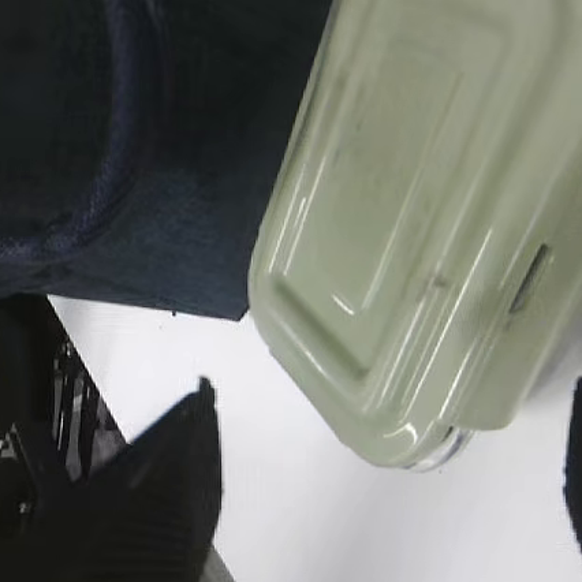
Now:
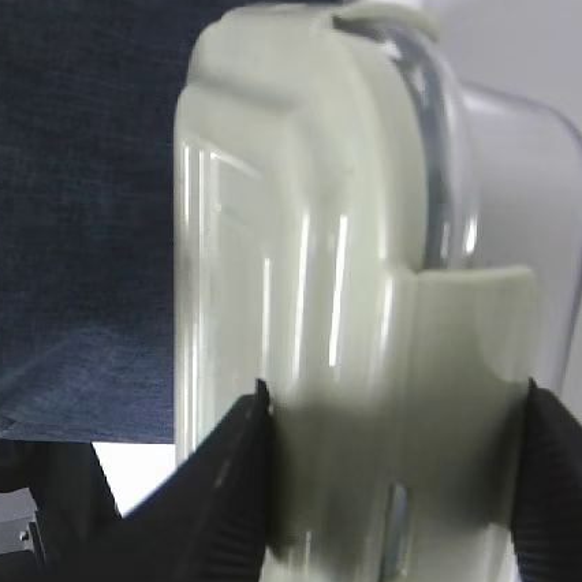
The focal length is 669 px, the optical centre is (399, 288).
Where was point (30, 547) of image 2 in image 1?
[5, 455]
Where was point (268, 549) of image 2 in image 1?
on the gripper
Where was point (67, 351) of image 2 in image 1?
[149, 193]
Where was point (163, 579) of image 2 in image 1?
on the gripper
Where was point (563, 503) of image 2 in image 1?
on the gripper
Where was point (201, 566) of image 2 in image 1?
on the gripper
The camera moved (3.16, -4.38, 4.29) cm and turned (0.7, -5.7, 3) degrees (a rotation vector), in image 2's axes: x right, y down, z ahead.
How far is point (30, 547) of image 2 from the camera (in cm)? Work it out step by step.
Same point in image 1: (5, 455)
Lens distortion: small
Corrected for the turn = (5, 455) rotated by (-0.7, 5.7, -3) degrees = (98, 473)
Parallax in y = 473 - 547 = -74 px
Pixels from centre = 473 - 288 = 185 px
Depth = (focal length * move down - pixels from centre * move ahead) / parallax = (669 * (-4.38) - 185 * 4.29) / (-74) = (-2930.22 - 793.65) / (-74) = -3723.87 / (-74) = 50.3 cm
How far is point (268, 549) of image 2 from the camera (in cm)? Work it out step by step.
Same point in image 1: it moves with the camera, so can't triangulate
Depth by eye ≈ 10.7 cm
